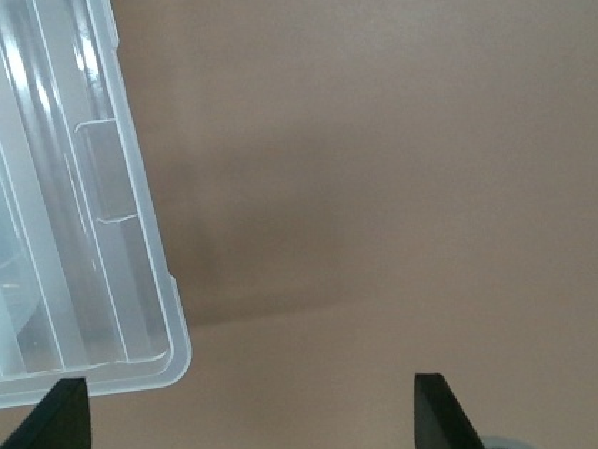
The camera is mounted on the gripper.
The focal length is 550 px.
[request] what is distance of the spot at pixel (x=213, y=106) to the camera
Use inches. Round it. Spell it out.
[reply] Twenty-four inches.
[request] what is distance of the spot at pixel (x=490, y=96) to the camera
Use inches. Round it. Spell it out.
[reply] Twenty-three inches.
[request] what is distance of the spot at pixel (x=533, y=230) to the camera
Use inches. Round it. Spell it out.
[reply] Twenty-five inches.
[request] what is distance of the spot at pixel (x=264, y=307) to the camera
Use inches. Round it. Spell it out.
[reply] Twenty-six inches.
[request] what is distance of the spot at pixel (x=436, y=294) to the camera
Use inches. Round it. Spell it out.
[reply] Twenty-six inches.
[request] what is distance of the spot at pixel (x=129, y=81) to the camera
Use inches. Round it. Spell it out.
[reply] Twenty-four inches.
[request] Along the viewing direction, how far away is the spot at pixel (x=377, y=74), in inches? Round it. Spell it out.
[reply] Twenty-three inches.
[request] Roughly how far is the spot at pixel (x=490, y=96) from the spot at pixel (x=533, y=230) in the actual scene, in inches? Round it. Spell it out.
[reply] Six inches.
